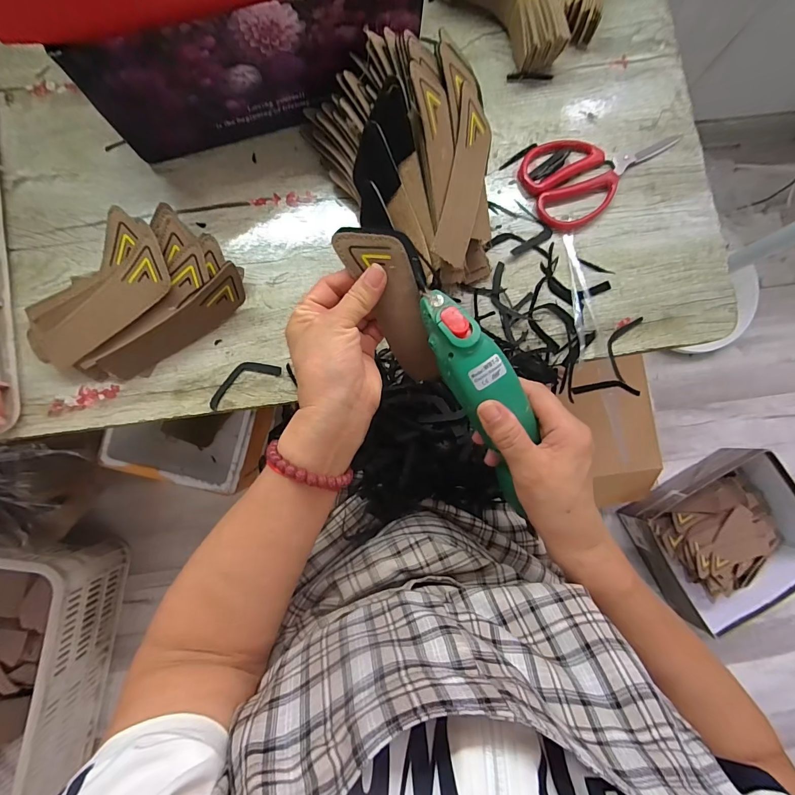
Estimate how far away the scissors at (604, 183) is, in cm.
42.9
